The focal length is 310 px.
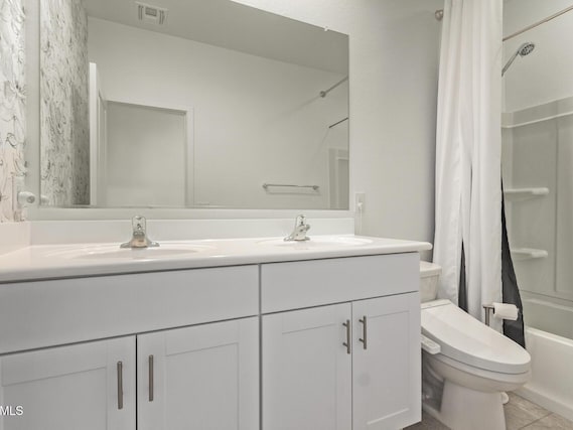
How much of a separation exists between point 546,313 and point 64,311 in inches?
104

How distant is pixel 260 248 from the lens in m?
1.12

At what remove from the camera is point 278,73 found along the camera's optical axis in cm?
153

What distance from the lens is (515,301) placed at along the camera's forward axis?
5.45 feet

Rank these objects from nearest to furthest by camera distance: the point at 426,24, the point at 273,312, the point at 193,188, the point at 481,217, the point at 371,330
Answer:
the point at 273,312, the point at 371,330, the point at 193,188, the point at 481,217, the point at 426,24

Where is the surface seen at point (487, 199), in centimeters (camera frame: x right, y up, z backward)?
(101, 8, -159)

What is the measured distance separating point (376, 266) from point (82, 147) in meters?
1.24

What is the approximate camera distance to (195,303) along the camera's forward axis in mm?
849

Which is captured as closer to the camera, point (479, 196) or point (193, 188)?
point (193, 188)

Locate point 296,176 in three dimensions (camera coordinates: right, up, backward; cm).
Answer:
(5, 20, -159)

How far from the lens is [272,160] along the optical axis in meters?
1.54

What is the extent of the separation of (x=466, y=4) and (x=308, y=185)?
134 centimetres

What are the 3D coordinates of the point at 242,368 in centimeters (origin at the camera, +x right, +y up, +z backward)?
(-13, -45, -91)

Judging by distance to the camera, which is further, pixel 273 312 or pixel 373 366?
pixel 373 366

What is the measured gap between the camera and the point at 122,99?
4.06 ft

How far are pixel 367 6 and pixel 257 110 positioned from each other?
3.11 ft

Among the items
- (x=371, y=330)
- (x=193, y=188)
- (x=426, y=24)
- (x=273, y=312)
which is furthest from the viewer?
(x=426, y=24)

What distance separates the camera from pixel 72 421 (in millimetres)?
709

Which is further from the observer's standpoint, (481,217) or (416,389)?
(481,217)

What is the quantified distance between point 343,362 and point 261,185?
84cm

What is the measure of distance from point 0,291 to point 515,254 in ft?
9.04

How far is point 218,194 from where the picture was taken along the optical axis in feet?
4.60

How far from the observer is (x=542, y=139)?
212cm
